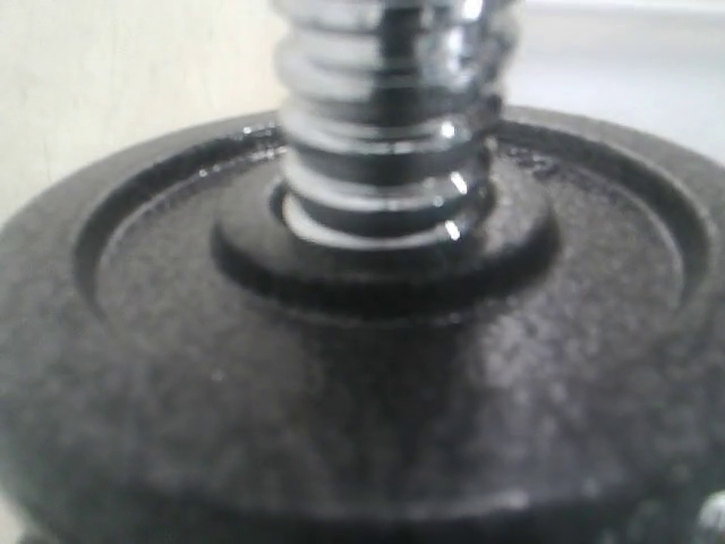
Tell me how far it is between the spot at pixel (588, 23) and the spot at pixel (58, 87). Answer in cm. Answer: about 25.5 cm
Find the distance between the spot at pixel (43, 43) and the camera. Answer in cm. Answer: about 28.0 cm
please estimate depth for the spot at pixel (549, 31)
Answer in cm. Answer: about 26.1 cm
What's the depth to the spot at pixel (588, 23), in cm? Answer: about 26.0 cm
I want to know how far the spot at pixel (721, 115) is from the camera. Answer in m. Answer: about 0.251 m
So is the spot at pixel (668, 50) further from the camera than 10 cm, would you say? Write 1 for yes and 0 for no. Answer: 1
